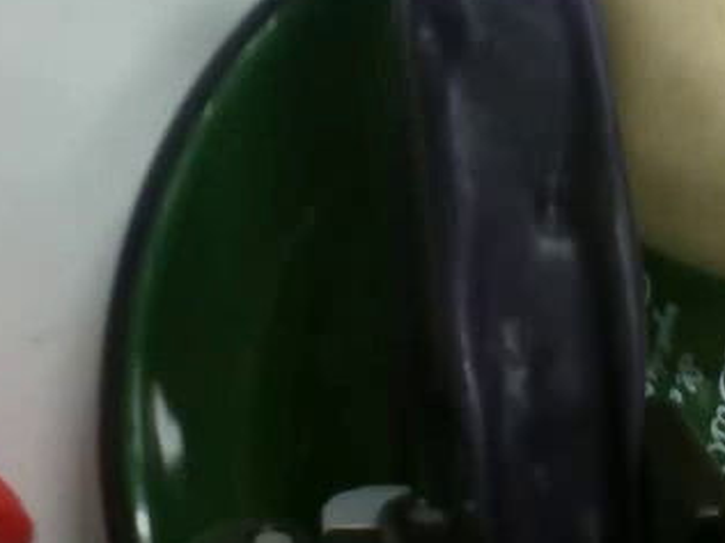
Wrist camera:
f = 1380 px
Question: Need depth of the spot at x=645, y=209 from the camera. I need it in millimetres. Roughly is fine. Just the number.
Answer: 235

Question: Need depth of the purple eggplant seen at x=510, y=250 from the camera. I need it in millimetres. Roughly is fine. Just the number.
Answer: 164

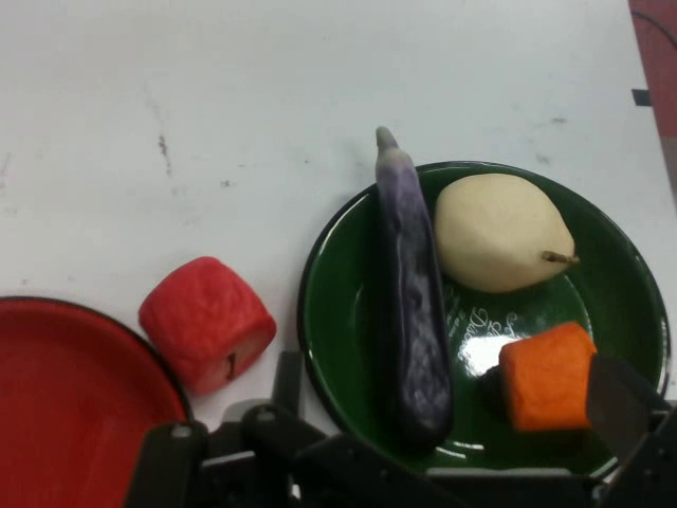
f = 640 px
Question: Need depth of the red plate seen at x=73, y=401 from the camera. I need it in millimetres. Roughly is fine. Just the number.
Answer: 382

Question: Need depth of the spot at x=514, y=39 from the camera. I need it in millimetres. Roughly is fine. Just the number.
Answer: 539

